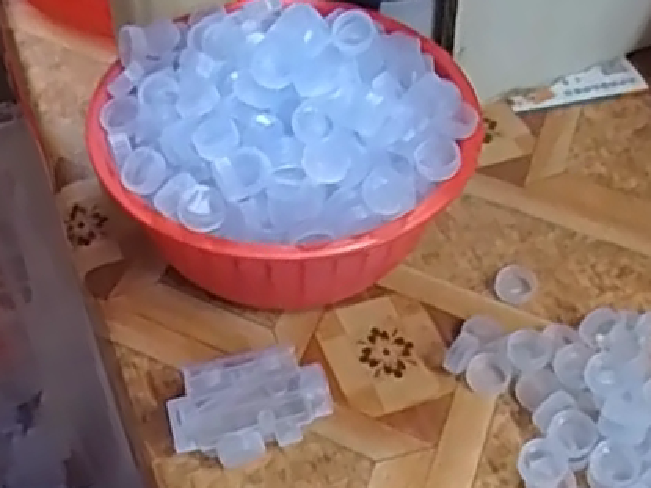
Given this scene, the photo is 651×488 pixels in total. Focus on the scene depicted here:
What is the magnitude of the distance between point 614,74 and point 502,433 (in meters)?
0.277

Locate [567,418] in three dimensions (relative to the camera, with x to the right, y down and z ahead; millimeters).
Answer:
(107, 77, 399)

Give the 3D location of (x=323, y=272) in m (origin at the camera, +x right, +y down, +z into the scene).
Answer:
(-0.001, 0.013, 0.400)

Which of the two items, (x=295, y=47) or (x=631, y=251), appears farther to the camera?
(x=631, y=251)

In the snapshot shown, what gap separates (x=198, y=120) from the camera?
1.315 ft

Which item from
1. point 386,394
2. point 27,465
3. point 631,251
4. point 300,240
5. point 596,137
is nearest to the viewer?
point 300,240

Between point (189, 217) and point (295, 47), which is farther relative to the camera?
point (295, 47)

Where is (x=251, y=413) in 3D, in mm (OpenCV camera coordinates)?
(-32, 73, 384)

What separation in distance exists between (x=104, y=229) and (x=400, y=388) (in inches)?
7.15

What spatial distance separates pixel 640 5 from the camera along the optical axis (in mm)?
557

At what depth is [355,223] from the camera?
1.244 ft

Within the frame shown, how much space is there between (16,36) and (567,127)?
0.355m

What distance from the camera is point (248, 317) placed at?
44.7 cm

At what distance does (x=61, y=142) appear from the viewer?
1.731 ft

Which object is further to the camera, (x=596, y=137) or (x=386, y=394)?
(x=596, y=137)

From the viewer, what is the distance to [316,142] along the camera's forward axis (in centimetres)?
39.1

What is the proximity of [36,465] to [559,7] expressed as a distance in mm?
865

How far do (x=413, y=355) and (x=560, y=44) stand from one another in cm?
22.7

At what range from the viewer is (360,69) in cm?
41.8

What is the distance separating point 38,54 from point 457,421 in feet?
1.167

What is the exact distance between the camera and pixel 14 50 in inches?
23.50

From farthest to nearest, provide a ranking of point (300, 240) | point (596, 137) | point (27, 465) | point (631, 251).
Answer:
point (27, 465) > point (596, 137) > point (631, 251) > point (300, 240)

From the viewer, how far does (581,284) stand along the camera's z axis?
465 millimetres
